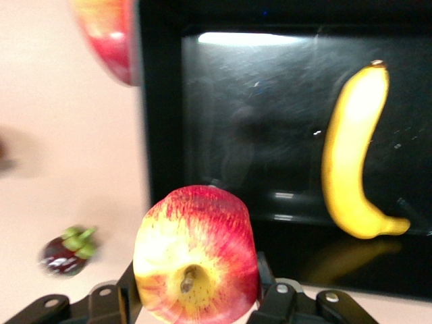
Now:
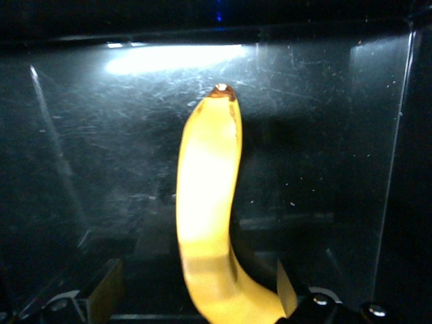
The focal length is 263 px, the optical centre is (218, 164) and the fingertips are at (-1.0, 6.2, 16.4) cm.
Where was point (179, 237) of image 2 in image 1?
[332, 158]
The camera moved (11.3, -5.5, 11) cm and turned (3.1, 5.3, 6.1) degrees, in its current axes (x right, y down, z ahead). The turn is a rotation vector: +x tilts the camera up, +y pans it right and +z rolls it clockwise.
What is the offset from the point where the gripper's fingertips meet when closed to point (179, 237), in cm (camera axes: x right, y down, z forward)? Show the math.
Same point in image 1: (332, 158)
Lens distortion: small
Corrected for the turn = (332, 158) rotated by (-3.1, -5.3, -6.1) degrees = (304, 162)
Disparity in x = 304 − 179 = 125 px
Pixels from centre = 304 − 218 = 86 px
Depth = (focal length × move right − pixels from centre × move ahead) / disparity = (263 × 11.3 − 86 × 11) / 125 = (2971.9 − 946) / 125 = 2025.9 / 125 = 16.2 cm
Right of the camera = (x − centre x) × depth / focal length = (179 − 218) × 16.2 / 263 = -2.4 cm
Down from the camera = (y − centre y) × depth / focal length = (237 − 164) × 16.2 / 263 = 4.5 cm
Offset = (right, down, depth) − fingertips = (-2.4, 4.5, 16.2) − (-1.0, 6.2, 16.4) = (-1.4, -1.7, -0.2) cm
Is that point where the fingertips would close? maybe
